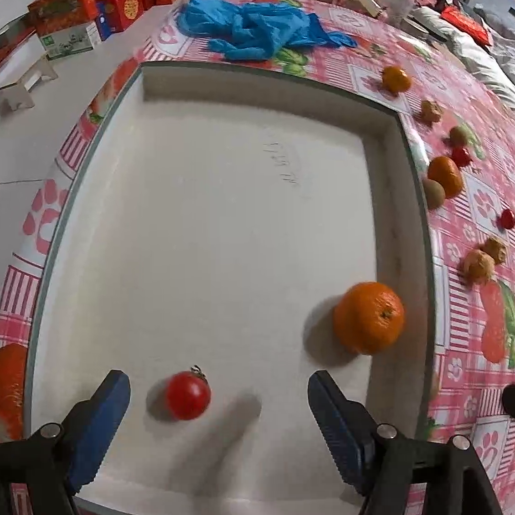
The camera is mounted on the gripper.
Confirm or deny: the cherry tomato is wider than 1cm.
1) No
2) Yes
2) Yes
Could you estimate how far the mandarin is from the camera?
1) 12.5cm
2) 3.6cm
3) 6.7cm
1) 12.5cm
